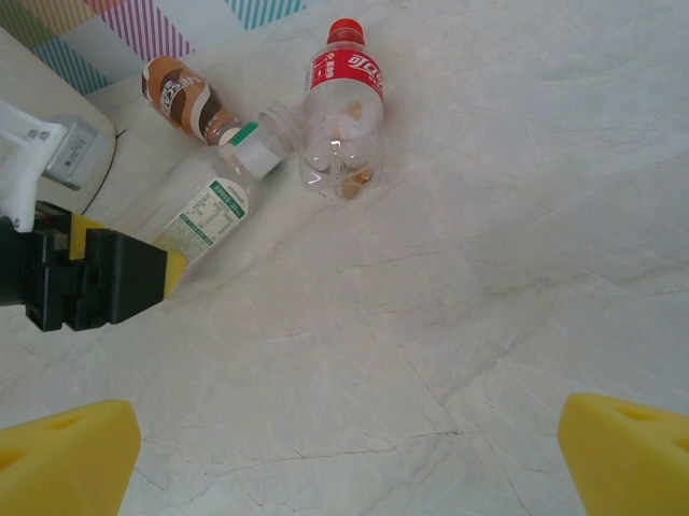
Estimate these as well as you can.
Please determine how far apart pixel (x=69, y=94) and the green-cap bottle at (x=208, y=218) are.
12.7 inches
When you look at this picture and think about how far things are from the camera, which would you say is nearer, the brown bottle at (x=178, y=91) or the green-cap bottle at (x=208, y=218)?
the green-cap bottle
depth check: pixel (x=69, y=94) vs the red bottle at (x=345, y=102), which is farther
pixel (x=69, y=94)
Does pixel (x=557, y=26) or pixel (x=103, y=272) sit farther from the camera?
pixel (x=557, y=26)
